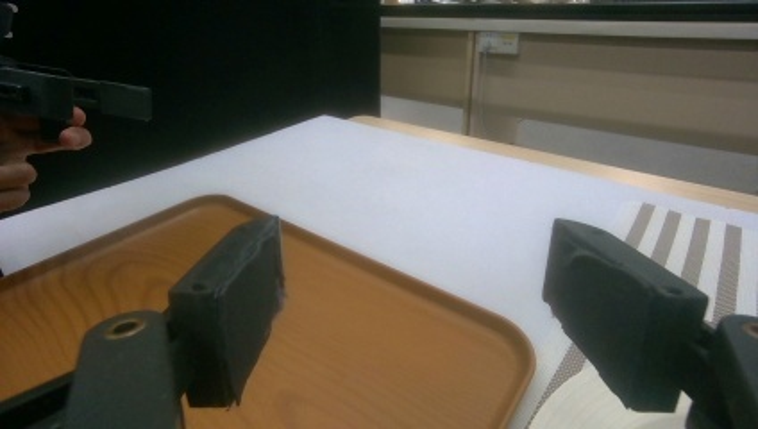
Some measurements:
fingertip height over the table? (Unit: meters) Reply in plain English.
The drop is 0.142 meters.
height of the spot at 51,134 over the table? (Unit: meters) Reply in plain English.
It's 0.119 meters up.
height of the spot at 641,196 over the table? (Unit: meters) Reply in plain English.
Its height is 0.000 meters.
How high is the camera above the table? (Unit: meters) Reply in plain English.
It's 0.204 meters up.
